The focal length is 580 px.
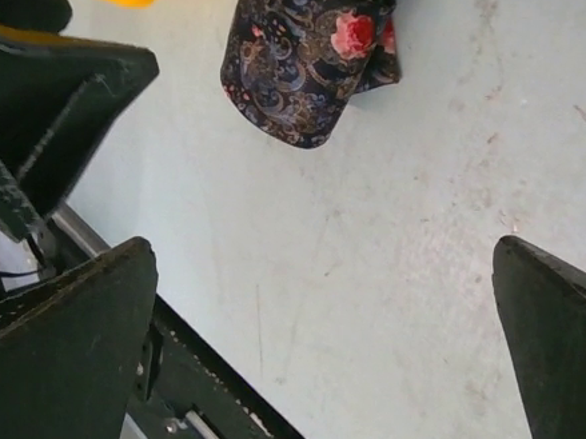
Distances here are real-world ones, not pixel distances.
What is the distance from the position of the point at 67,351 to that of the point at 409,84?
0.195 metres

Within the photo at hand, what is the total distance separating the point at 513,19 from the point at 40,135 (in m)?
0.177

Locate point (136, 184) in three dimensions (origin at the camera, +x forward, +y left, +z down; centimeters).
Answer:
(44.0, 11.7, -2.7)

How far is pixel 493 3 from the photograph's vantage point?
0.219 metres

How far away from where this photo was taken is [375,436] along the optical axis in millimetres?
317

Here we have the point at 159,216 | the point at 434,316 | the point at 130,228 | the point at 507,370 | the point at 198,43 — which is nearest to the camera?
the point at 507,370

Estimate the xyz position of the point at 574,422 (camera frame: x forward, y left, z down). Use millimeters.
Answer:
(101, -50, 36)

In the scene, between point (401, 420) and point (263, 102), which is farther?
point (401, 420)

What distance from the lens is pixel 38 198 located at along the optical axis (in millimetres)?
200

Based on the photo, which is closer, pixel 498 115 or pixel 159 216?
pixel 498 115

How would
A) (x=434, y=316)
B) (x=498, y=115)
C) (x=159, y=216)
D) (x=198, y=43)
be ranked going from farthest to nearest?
(x=159, y=216) → (x=198, y=43) → (x=434, y=316) → (x=498, y=115)

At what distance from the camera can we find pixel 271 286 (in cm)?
35.2

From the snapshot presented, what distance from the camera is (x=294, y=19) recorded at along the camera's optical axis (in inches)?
8.73

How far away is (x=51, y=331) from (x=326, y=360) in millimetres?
249

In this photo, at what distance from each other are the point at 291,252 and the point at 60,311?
0.235 m

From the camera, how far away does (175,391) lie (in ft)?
1.503

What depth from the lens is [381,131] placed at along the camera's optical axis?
0.888 ft

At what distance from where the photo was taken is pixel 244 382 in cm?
39.5

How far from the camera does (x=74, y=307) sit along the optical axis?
0.346ft

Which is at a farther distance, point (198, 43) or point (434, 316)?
point (198, 43)

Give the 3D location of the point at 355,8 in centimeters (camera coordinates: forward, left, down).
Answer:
(21.2, -2.4, -8.0)

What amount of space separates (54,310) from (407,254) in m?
0.200

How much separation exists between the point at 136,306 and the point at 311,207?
0.601ft
